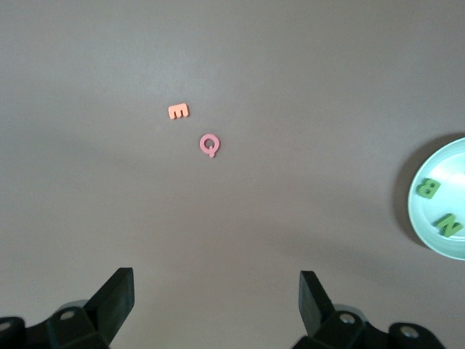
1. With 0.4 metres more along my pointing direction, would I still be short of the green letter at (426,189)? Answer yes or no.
No
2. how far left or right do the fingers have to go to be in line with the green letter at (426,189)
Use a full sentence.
With respect to the gripper tips, the lateral displacement of the green letter at (426,189) is 0.318 metres to the right.
